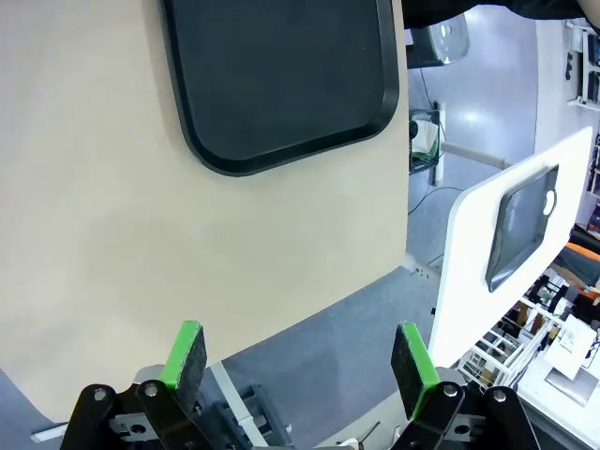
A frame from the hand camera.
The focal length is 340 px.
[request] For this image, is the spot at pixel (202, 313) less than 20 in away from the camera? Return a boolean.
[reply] true
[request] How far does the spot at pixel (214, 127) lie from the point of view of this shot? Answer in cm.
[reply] around 30.0 cm
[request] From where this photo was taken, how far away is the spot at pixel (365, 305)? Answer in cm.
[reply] around 197.1 cm
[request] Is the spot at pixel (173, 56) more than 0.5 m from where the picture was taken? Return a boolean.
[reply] false
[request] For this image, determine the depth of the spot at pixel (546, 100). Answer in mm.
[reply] around 2371 mm
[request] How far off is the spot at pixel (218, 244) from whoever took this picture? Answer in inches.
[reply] around 14.0 in
